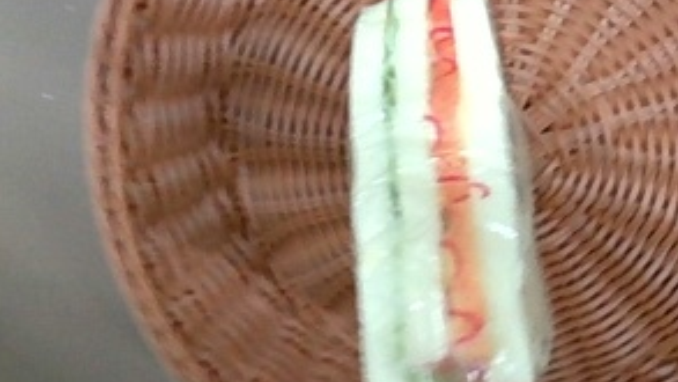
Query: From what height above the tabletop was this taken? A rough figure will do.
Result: 35 centimetres.
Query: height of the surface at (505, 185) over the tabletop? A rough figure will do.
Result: 9 centimetres.
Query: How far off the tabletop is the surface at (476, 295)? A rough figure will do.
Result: 11 centimetres.
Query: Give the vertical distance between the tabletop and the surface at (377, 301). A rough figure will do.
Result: 11 centimetres.
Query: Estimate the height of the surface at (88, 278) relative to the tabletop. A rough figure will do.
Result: 0 centimetres.
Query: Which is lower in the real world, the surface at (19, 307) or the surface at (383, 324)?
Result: The surface at (19, 307).
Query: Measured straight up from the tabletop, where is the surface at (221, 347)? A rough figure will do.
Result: 4 centimetres.
